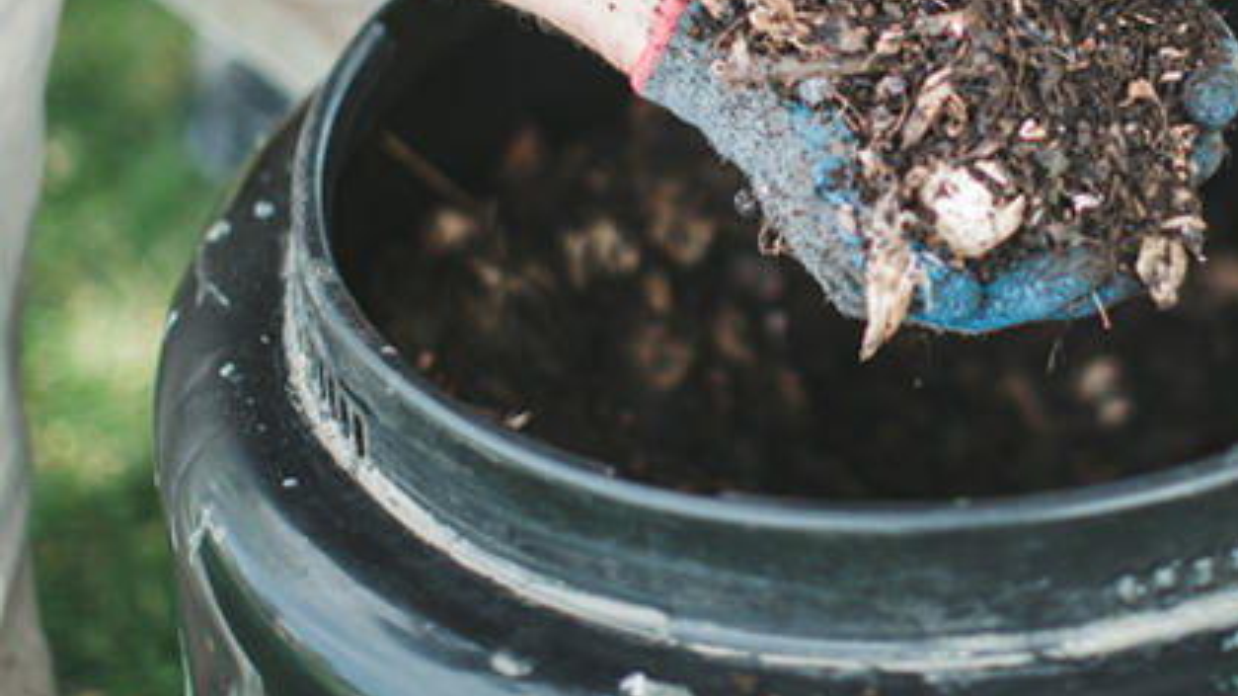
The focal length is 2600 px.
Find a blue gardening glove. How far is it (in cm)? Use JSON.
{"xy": [833, 208], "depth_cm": 111.2}
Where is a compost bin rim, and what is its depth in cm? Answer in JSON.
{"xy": [1023, 504], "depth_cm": 96.8}
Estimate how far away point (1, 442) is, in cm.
132.5
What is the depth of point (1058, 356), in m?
1.635
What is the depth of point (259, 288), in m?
1.188
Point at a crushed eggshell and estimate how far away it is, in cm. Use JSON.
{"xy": [969, 208], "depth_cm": 109.1}
